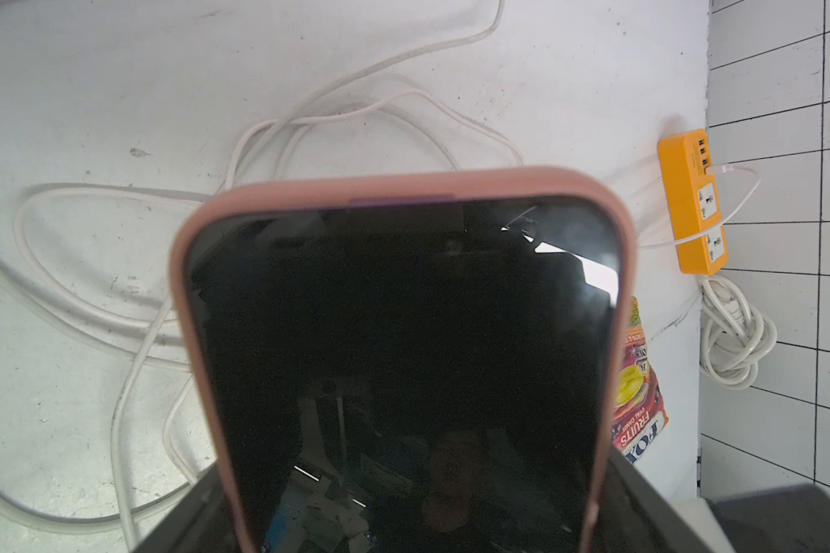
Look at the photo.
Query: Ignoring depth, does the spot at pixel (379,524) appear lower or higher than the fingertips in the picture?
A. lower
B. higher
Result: A
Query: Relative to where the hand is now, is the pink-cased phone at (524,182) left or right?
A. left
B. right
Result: B
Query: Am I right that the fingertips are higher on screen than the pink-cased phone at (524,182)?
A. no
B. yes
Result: A
